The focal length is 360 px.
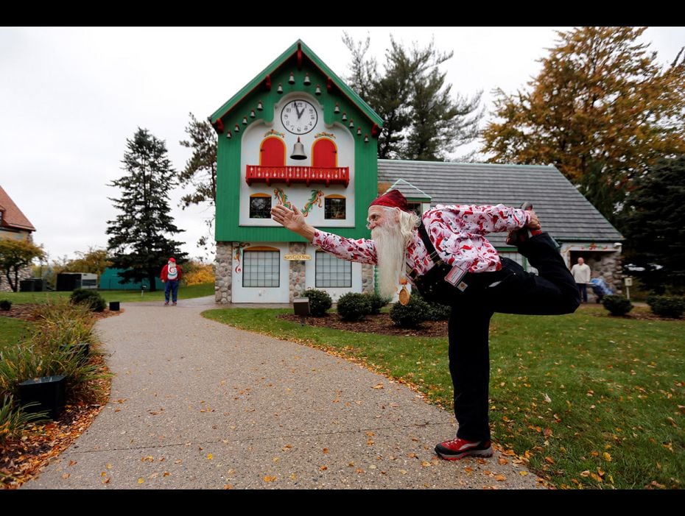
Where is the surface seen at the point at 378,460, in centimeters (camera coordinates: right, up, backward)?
(28, -156, -276)

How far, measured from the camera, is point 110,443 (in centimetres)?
311

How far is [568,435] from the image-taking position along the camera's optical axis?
10.6 feet

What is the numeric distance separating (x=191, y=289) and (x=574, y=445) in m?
25.3

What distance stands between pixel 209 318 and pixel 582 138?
25.7 m

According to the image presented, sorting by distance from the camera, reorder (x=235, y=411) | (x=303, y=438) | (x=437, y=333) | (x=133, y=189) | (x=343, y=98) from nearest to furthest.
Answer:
(x=303, y=438), (x=235, y=411), (x=437, y=333), (x=343, y=98), (x=133, y=189)

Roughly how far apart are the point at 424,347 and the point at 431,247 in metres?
4.86

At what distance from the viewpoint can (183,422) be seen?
355 centimetres

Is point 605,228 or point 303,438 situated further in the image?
point 605,228

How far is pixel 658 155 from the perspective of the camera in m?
21.8

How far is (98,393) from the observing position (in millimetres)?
4301

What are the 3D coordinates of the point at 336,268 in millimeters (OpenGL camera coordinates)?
(-282, -464, -16172)

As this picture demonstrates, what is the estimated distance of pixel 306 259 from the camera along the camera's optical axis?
1577 centimetres

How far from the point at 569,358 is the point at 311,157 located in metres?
12.7

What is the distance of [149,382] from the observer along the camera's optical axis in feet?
16.0

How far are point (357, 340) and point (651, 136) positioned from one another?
25.3m

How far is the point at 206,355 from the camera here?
6387mm

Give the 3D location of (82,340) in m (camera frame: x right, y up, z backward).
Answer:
(-3.98, -1.26, -5.50)

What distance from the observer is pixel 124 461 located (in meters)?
2.81

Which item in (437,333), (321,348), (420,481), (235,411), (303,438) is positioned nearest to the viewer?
(420,481)

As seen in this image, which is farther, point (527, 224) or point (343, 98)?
point (343, 98)

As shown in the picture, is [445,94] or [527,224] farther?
[445,94]

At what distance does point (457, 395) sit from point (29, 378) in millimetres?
4324
